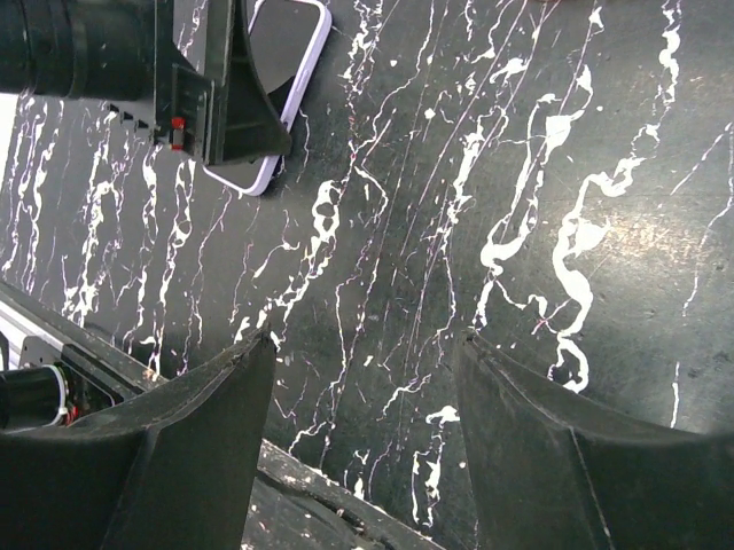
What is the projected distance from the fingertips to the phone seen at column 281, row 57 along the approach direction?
Roughly 27.8 centimetres ahead of the tips.
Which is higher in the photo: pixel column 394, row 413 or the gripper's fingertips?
In the photo, the gripper's fingertips appear higher than pixel column 394, row 413.
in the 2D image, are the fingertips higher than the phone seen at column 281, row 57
No.
